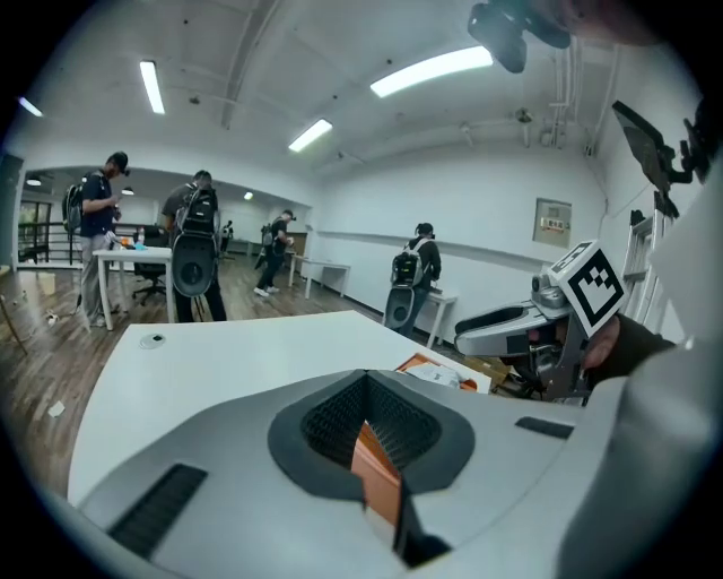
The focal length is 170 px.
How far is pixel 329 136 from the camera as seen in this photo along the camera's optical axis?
2642 millimetres

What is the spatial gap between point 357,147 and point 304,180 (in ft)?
5.719

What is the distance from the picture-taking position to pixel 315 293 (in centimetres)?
362.2

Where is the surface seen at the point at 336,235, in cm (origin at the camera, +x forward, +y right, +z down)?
(400.5, -67.3, -127.5)

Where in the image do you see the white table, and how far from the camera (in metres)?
(225, 351), 0.303 metres

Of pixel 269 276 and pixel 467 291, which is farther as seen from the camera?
pixel 269 276

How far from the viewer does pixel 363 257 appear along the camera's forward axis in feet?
11.271

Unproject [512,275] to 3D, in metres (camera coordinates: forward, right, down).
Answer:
(1.747, 1.857, -0.164)

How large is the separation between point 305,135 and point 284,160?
1707 millimetres

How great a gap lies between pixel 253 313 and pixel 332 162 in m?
3.618

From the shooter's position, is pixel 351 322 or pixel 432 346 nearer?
pixel 351 322

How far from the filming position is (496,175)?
1.702 metres

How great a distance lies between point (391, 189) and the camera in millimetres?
2855

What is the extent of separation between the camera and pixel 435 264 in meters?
1.878

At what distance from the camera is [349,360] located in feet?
1.316

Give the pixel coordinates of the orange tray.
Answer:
(379, 476)

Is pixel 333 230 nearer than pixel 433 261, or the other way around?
pixel 433 261

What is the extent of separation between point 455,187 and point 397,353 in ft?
8.640

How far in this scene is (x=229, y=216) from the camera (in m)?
4.348
